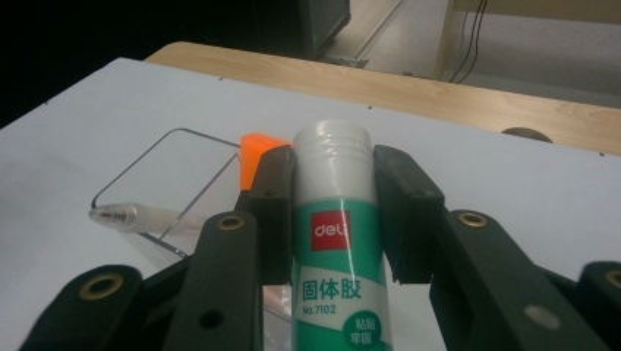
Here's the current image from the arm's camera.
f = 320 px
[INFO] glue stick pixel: <337, 249>
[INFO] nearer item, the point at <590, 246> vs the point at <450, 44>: the point at <590, 246>
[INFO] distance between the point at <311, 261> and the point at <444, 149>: 23.5cm
